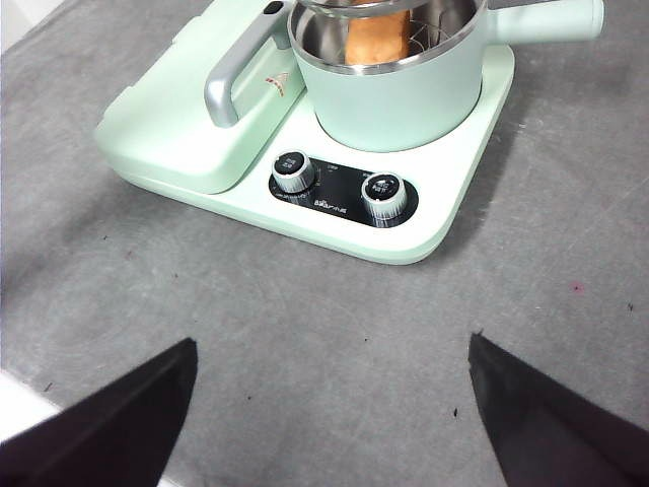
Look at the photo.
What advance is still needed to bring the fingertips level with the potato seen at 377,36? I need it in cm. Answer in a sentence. For the fingertips to be even with the potato seen at 377,36, the arm must advance 27.8 cm.
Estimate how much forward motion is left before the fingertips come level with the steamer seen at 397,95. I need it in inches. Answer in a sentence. The forward distance from the fingertips along the approach axis to the steamer seen at 397,95 is 9.9 in.
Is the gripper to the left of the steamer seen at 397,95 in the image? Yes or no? Yes.
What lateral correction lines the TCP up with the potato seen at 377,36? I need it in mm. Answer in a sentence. The left-right offset of the potato seen at 377,36 with respect to the end effector is 34 mm right.
